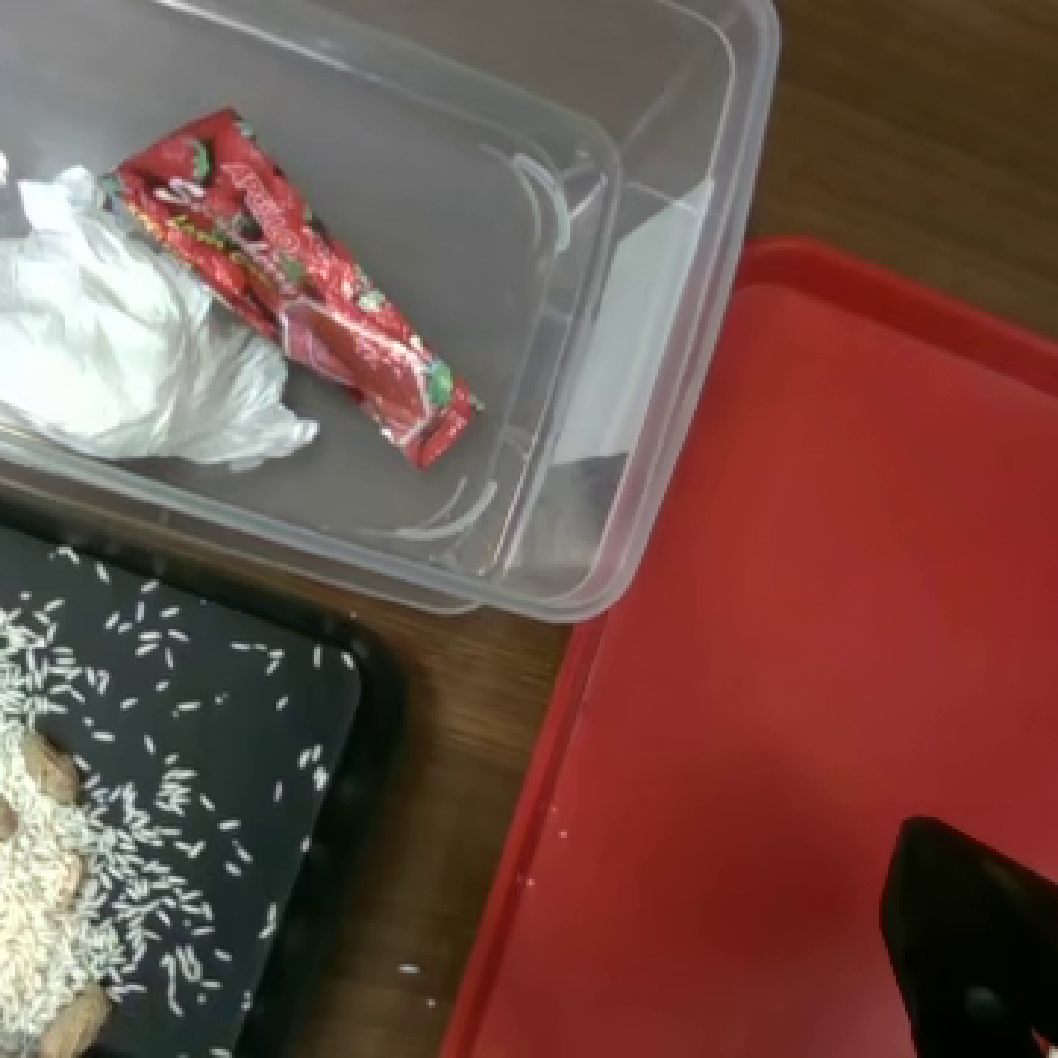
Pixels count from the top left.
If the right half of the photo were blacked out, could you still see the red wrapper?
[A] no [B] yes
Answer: [B]
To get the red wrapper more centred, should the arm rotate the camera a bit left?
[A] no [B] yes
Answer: [B]
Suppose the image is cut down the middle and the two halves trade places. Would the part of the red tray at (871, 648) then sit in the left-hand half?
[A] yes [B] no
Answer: [A]
